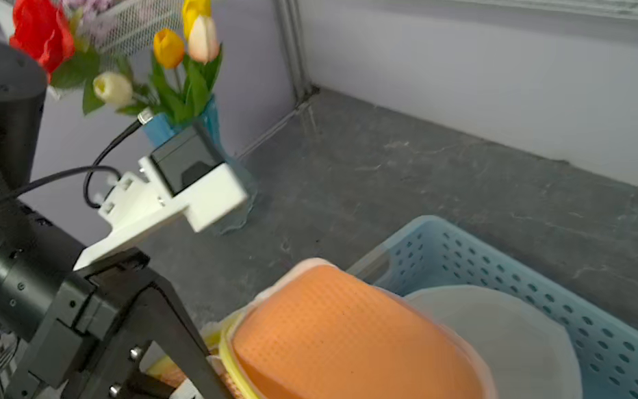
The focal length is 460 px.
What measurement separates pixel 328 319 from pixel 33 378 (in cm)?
14.1

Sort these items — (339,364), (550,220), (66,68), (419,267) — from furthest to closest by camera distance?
1. (550,220)
2. (419,267)
3. (66,68)
4. (339,364)

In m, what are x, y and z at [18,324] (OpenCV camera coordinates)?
(-0.139, 0.055, 0.186)

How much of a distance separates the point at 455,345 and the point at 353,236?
1.310 feet

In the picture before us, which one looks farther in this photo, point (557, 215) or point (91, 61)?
point (557, 215)

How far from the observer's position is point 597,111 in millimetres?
626

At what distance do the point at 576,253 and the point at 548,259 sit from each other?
27mm

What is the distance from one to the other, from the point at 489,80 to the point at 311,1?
0.33 metres

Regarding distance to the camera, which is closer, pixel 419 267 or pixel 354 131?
pixel 419 267

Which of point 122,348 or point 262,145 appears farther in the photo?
point 262,145

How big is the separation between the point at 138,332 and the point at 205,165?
8.1cm

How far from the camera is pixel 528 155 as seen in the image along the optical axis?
0.71m

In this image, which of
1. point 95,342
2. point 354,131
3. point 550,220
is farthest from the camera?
point 354,131

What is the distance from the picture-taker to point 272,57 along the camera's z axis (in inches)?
35.22

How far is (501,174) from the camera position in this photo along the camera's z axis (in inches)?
27.16

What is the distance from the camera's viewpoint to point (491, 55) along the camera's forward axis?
674mm

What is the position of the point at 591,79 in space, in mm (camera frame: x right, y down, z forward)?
(286, -125, 611)

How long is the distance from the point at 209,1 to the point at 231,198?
402mm

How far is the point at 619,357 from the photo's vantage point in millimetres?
449

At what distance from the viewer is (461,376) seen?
0.24 metres

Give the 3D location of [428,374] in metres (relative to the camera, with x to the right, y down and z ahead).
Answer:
(0.047, 0.076, 0.238)

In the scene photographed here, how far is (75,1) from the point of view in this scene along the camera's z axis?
508 millimetres

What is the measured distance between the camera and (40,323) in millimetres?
185
